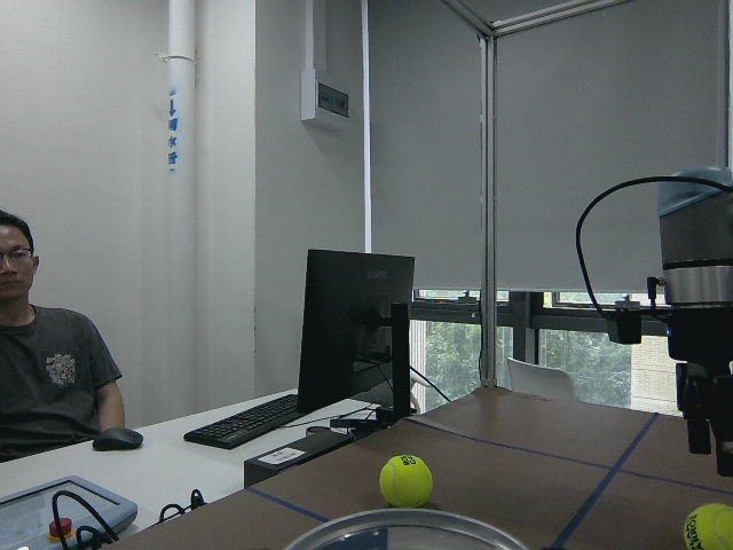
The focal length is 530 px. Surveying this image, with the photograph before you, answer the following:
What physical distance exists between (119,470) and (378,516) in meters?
0.684

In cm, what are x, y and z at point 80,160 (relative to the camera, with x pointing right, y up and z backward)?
(-130.1, 53.0, -241.6)

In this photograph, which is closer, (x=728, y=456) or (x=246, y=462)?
(x=728, y=456)

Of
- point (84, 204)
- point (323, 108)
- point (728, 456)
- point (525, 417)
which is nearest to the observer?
point (728, 456)

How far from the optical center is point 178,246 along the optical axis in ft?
8.241

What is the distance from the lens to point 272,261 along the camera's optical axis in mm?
2495

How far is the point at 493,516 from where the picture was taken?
0.666 meters

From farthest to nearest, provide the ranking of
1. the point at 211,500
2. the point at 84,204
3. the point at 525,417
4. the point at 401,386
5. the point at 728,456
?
the point at 84,204
the point at 401,386
the point at 525,417
the point at 211,500
the point at 728,456

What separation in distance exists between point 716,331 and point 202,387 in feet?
7.829

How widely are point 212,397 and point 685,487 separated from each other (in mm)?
2164

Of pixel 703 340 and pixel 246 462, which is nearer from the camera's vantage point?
pixel 703 340

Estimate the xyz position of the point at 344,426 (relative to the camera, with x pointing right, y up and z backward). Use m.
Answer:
(-0.053, -0.352, -1.252)

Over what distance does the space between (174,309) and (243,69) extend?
3.826 ft

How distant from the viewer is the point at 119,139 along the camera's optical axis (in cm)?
255.7

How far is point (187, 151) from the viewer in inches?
98.90

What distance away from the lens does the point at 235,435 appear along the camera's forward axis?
4.102ft

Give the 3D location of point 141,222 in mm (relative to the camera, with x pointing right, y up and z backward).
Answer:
(-1122, 271, -2651)

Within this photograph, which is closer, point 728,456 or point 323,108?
point 728,456

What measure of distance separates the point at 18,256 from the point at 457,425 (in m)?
1.317

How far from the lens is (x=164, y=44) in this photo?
2.737 metres

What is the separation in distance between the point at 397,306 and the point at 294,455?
0.400m

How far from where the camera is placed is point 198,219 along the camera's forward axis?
2.594 m

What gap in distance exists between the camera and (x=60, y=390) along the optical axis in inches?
60.16
